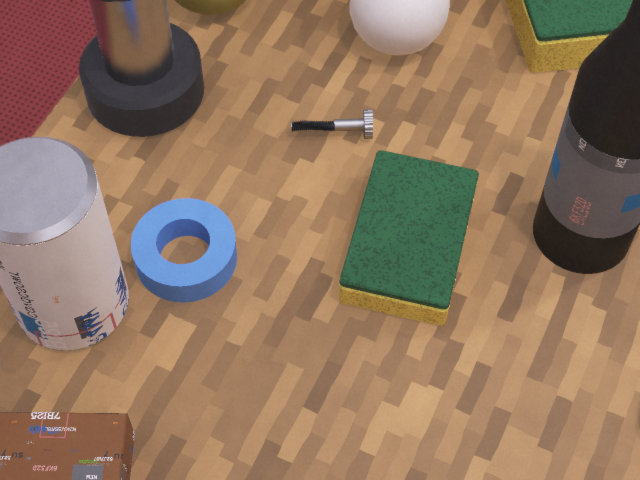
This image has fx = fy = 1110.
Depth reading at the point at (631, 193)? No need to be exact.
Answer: 60 centimeters
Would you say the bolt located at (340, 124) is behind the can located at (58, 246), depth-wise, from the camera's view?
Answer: yes
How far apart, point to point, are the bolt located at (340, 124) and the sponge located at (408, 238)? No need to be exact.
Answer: 10 centimeters
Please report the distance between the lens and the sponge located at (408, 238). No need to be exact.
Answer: 65 centimeters
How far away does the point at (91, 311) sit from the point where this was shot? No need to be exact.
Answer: 61 centimeters
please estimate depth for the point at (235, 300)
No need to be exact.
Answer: 66 centimeters
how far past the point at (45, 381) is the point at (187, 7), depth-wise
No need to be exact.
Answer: 13 centimeters
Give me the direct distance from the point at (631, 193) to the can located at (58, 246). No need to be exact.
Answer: 30 centimeters
